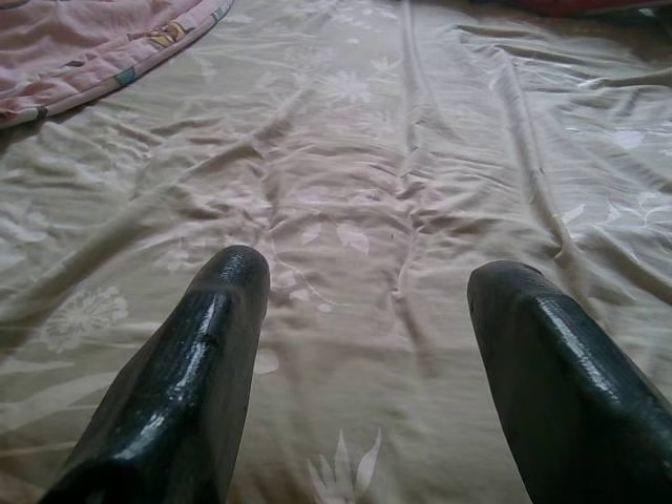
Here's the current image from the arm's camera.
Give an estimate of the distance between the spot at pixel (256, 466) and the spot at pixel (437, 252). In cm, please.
23.3 cm
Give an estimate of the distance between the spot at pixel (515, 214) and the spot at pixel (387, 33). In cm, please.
48.5 cm
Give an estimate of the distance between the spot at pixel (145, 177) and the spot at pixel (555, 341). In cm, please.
45.1 cm
